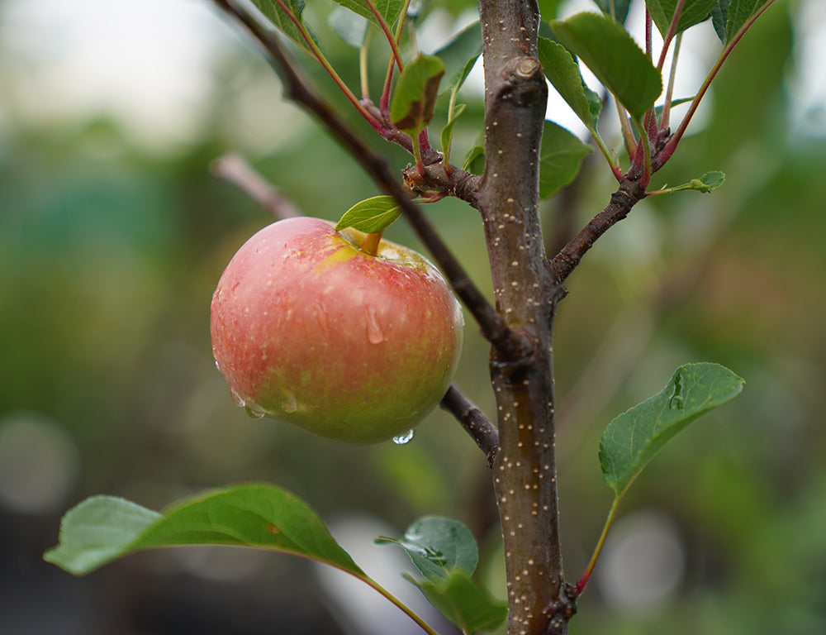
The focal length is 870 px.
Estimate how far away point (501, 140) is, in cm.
24.1
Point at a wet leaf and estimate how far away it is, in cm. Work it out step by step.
Position in the image: (197, 527)
Edge pixels: (60, 532), (325, 527)
Size in pixels = √((325 - 60)² + (532 - 527)²) = 265 px
Physical size ≈ 6.7 cm
Depth = focal length · physical size / size in pixels = 870 · 6.7 / 265 = 22.0 cm
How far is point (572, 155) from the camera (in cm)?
29.2
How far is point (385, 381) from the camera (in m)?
0.255
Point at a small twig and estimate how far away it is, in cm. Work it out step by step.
Position in the image: (595, 230)
Edge pixels: (553, 278), (638, 183)
Size in pixels = √((638 - 553)² + (278 - 183)²) = 127 px
Physical size ≈ 3.5 cm
Depth = focal length · physical size / size in pixels = 870 · 3.5 / 127 = 24.0 cm
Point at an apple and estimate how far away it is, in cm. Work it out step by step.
Position in the image: (335, 331)
Edge pixels: (216, 292), (454, 371)
Size in pixels = √((454 - 216)² + (371 - 292)²) = 251 px
Physical size ≈ 7.5 cm
Depth = focal length · physical size / size in pixels = 870 · 7.5 / 251 = 26.0 cm
